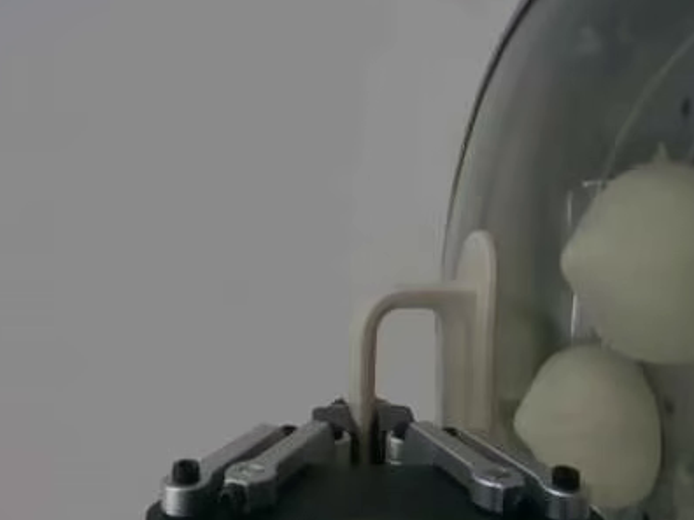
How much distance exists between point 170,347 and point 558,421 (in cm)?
34.7

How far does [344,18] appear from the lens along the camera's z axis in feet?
1.72

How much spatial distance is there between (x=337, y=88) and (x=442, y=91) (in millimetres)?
94

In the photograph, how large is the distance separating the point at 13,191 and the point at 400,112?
0.36 metres

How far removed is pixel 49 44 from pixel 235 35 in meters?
0.17

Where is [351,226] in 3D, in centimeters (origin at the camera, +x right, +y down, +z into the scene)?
(0.4, -2.9, 51.5)

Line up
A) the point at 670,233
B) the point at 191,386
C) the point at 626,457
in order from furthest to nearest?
the point at 191,386
the point at 626,457
the point at 670,233

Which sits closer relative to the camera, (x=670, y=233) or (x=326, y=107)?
(x=670, y=233)

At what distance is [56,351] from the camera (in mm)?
504

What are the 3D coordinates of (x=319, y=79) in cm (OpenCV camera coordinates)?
(-2.4, -16.0, 51.9)

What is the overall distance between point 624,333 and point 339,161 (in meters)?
0.33

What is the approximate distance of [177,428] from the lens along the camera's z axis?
50.0cm

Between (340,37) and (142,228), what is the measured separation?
247mm

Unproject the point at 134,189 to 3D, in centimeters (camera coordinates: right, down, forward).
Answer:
(-19.2, -6.3, 51.9)

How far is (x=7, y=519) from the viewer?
0.49 metres

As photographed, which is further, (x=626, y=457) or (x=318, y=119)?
(x=318, y=119)

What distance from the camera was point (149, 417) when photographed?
50.0cm

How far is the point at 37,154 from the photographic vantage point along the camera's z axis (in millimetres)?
517

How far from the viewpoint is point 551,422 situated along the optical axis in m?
0.28

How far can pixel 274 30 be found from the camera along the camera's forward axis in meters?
0.52

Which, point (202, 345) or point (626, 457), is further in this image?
point (202, 345)

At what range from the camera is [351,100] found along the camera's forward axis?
518mm

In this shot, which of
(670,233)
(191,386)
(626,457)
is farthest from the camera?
(191,386)
